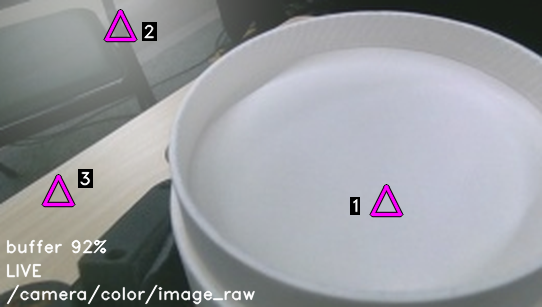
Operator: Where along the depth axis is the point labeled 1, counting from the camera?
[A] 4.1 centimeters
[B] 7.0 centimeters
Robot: B
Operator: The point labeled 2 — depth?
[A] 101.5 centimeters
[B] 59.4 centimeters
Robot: A
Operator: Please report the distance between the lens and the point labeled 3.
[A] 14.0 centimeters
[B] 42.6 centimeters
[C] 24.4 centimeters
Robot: B
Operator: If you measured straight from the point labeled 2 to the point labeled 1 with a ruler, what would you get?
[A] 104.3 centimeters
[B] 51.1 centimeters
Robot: A
